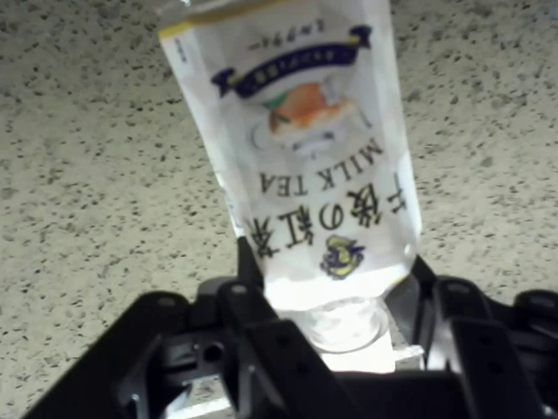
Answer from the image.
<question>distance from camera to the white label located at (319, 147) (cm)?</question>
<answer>The depth is 12.1 cm.</answer>
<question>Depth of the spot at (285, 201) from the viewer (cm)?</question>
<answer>12.5 cm or so.</answer>
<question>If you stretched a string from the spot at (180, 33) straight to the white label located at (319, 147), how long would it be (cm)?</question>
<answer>They're about 4.3 cm apart.</answer>
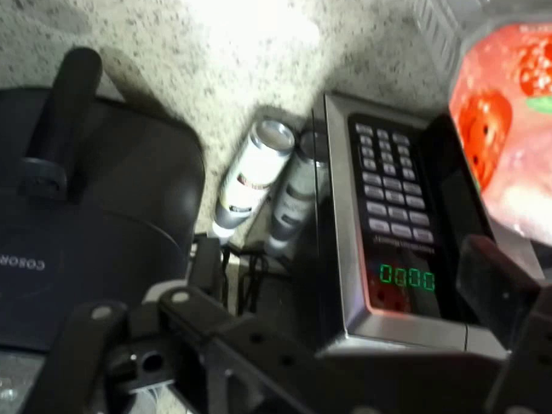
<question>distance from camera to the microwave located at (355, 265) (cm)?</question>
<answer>The depth is 31.8 cm.</answer>
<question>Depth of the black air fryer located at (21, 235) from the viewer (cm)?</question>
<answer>36.5 cm or so.</answer>
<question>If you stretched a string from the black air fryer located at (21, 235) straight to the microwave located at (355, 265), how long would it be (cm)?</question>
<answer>They're about 27.5 cm apart.</answer>
